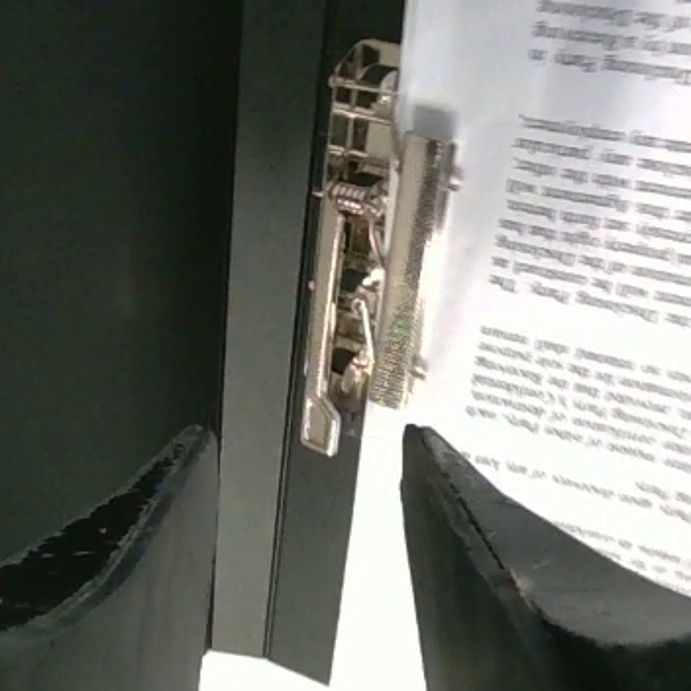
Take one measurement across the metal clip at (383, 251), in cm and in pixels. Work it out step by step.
True span ≈ 2.6 cm
Edges: (316, 243), (425, 257)
Span in pixels = √((425 − 316)² + (257 − 243)²) = 110 px
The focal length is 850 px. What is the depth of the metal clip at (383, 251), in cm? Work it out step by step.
Distance from the camera = focal length × true span / span in pixels = 850 × 2.6 / 110 = 20.1 cm
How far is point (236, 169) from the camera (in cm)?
20.0
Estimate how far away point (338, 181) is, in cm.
19.0
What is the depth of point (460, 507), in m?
0.102
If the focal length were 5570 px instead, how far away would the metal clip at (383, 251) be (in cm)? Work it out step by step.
Distance from the camera = focal length × true span / span in pixels = 5570 × 2.6 / 110 = 131.7 cm
